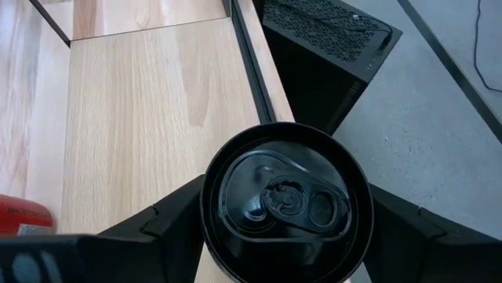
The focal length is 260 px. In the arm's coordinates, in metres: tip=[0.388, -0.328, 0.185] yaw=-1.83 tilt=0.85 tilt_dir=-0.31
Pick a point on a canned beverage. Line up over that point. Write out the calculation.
Canned beverage: pixel (283, 205)
Where the gripper would land: (278, 186)
Offset right in the picture: about -0.004 m
Offset up in the picture: about -0.017 m
Picture right, in the arm's axes = (cos(yaw), sin(yaw)) = (cos(-1.83), sin(-1.83)) = (-0.256, -0.967)
Picture up, in the arm's axes = (-sin(yaw), cos(yaw)) = (0.967, -0.256)
Move = offset right * picture right + offset up * picture up = -0.004 * (-0.256, -0.967) + (-0.017) * (0.967, -0.256) = (-0.015, 0.008) m
Goal = tip + move = (0.388, -0.328) + (-0.015, 0.008) = (0.373, -0.320) m
Length of the move = sqrt((-0.015)^2 + 0.008^2) = 0.017 m
Lined up before moving (within 0.02 m)? 0.017 < 0.02, so yes
